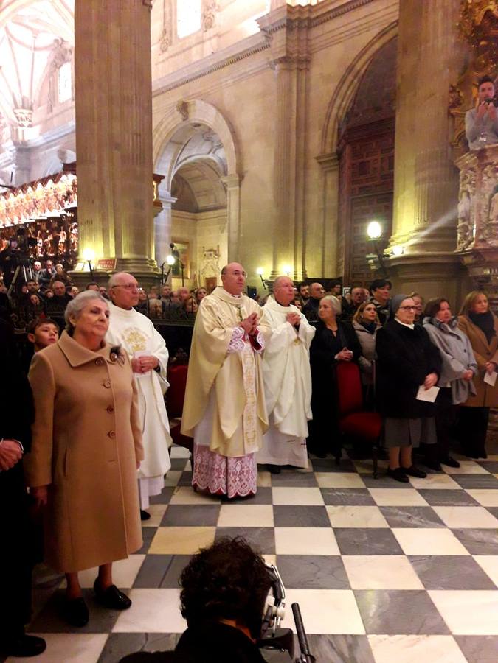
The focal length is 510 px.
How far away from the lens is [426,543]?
3559 mm

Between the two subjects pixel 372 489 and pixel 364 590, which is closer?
pixel 364 590

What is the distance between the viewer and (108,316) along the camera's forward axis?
2.64 meters

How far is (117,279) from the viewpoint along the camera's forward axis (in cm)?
362

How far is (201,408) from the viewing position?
436cm

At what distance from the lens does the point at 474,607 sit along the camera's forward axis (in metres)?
2.82

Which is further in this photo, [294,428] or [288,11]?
[288,11]

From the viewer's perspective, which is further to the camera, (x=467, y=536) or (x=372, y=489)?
(x=372, y=489)

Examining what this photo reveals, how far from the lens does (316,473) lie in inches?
197

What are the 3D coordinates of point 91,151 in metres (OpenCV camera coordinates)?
(-3.09, -3.55, 9.93)

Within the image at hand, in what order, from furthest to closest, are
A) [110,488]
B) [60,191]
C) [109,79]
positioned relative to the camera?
[60,191]
[109,79]
[110,488]

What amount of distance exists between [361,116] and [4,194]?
49.4 feet

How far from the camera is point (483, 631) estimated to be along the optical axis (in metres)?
2.62

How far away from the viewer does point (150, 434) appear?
3.78 meters

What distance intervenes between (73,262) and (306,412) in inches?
537

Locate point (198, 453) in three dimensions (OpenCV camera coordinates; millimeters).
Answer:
(-449, 1078, 4461)

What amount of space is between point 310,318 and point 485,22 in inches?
176

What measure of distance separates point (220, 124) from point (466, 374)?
50.1 feet

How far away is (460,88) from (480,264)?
269cm

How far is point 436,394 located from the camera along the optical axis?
466 cm

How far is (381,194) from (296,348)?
10.1 metres

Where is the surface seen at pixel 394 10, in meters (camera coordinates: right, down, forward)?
(3.80, -8.40, 13.21)

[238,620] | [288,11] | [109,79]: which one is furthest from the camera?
[288,11]
